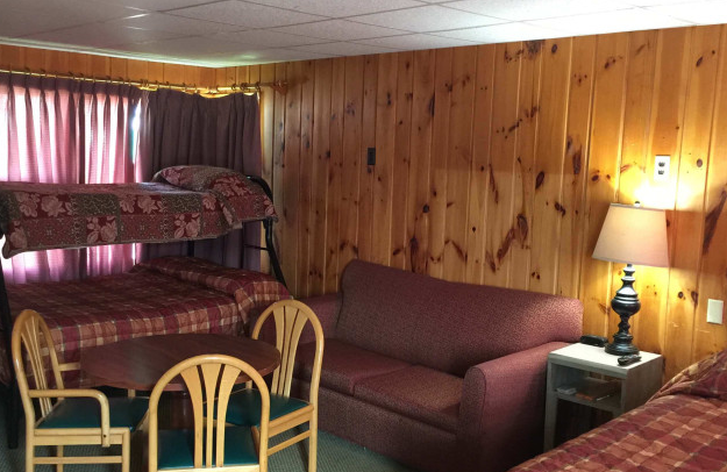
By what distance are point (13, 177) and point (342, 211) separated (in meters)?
2.16

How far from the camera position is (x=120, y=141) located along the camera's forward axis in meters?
5.50

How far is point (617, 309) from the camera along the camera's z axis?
3.50 metres

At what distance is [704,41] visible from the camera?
135 inches

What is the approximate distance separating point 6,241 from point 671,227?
132 inches

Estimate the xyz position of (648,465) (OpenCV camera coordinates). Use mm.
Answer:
(873, 704, 2348)

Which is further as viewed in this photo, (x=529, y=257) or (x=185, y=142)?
(x=185, y=142)

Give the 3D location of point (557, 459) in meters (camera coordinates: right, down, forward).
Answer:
(0.60, 0.69, 2.36)

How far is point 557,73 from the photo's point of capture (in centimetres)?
391

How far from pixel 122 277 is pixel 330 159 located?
5.45 ft

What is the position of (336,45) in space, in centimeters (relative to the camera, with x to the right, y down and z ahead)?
(-15, -109, 442)

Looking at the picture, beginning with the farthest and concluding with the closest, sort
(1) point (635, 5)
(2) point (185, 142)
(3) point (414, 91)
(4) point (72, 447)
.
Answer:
(2) point (185, 142)
(3) point (414, 91)
(4) point (72, 447)
(1) point (635, 5)

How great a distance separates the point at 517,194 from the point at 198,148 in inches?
105

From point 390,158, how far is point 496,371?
1.82 m

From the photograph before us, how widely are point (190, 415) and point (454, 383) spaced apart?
1.31 m

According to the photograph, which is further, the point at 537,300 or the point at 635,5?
the point at 537,300

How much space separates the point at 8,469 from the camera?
3.53m

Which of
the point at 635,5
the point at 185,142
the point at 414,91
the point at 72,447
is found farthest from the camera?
the point at 185,142

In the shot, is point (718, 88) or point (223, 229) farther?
point (223, 229)

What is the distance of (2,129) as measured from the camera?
4.95 metres

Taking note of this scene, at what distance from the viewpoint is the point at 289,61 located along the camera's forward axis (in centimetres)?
532

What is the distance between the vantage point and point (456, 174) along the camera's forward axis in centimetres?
440

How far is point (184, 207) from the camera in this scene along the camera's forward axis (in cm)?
478
